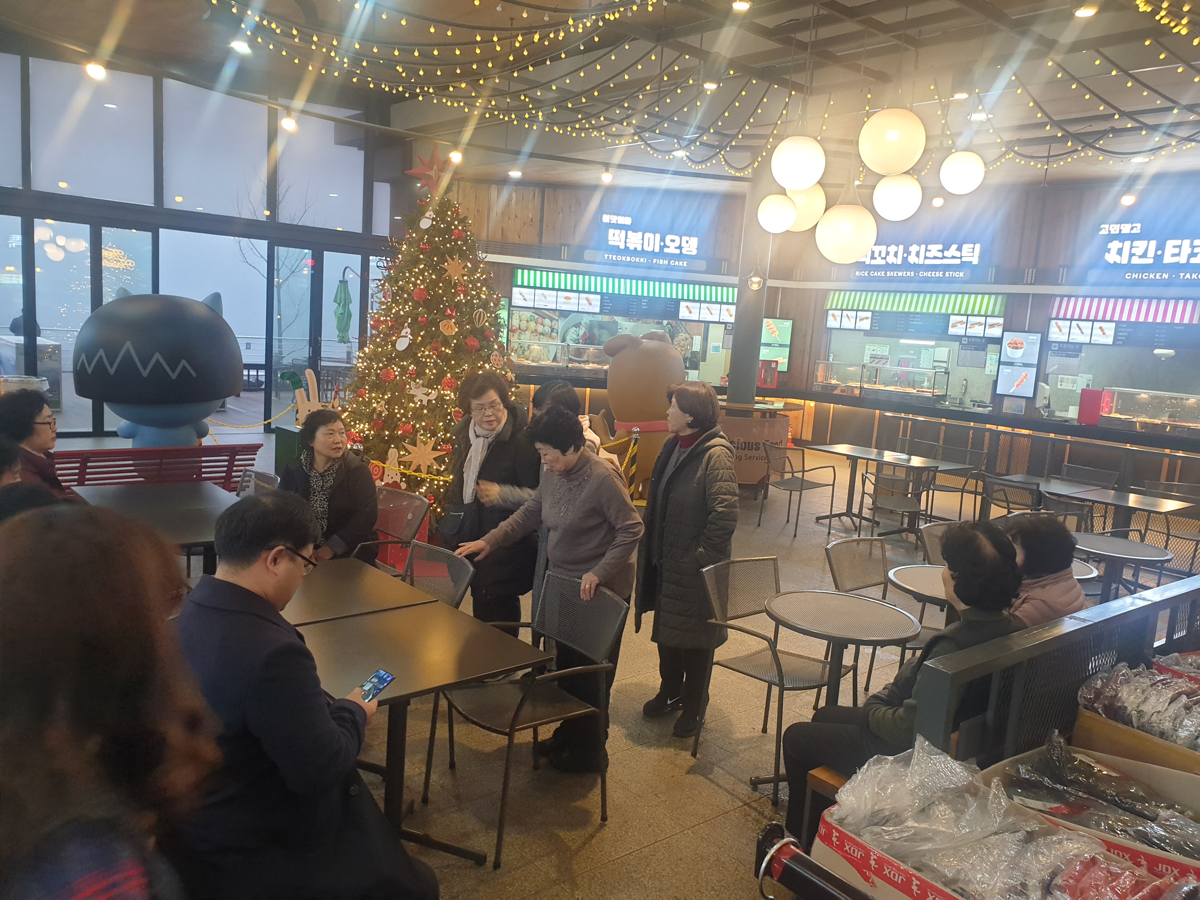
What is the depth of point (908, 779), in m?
2.04
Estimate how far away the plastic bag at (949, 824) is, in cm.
179.6
